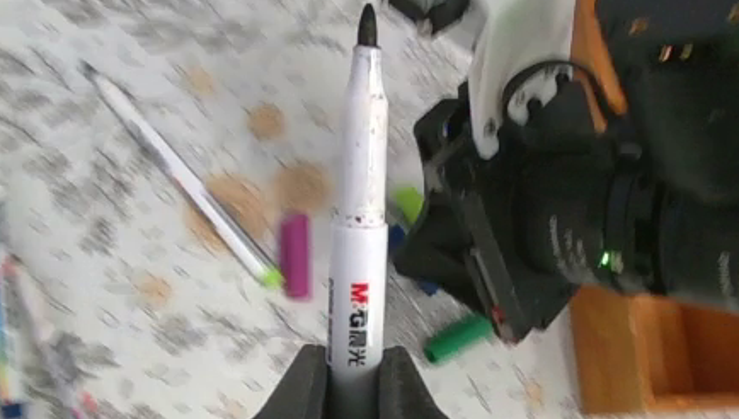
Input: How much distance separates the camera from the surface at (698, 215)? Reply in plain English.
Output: In this image, the depth of the surface at (698, 215) is roughly 218 mm.
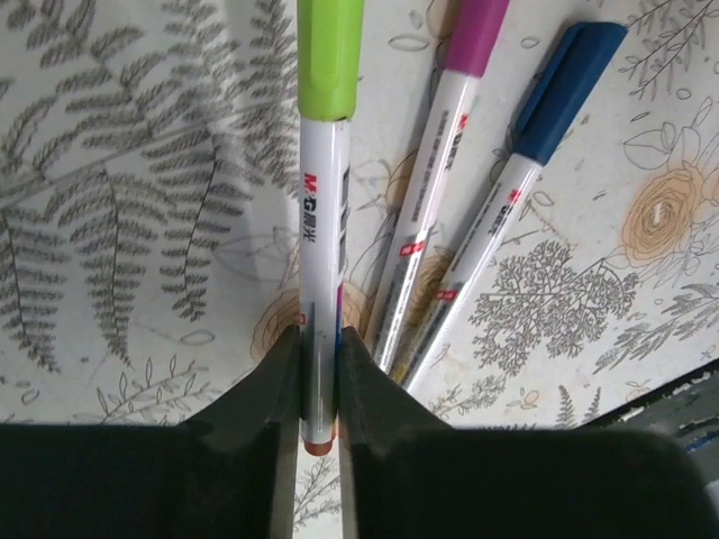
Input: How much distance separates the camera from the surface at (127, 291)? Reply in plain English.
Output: In this image, the depth of the surface at (127, 291) is roughly 122 mm.
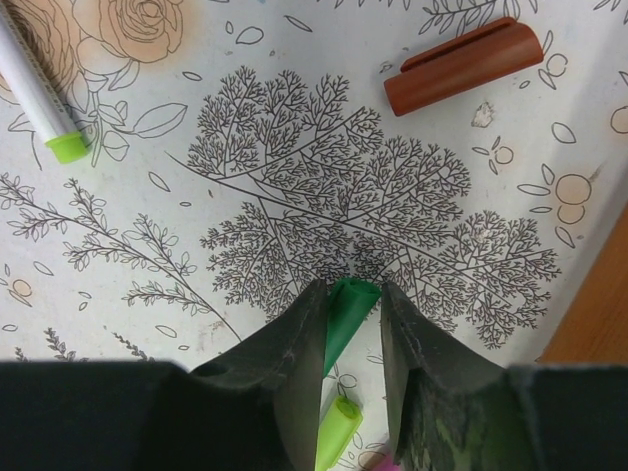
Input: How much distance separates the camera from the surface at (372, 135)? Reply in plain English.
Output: In this image, the depth of the surface at (372, 135) is roughly 134 mm.
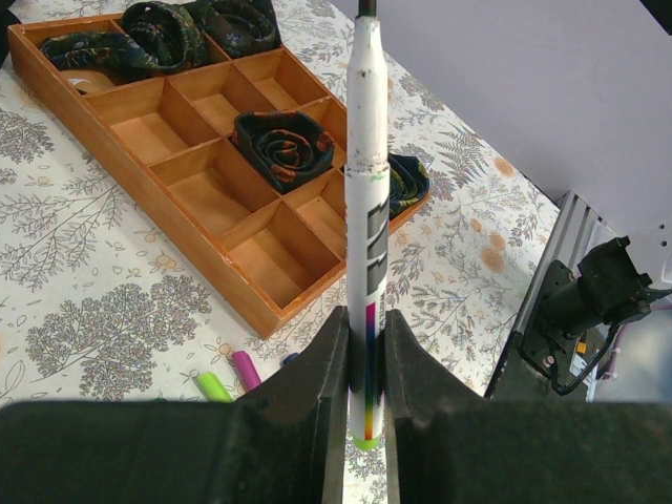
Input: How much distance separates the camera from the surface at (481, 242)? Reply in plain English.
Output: In this image, the depth of the surface at (481, 242) is roughly 609 mm.
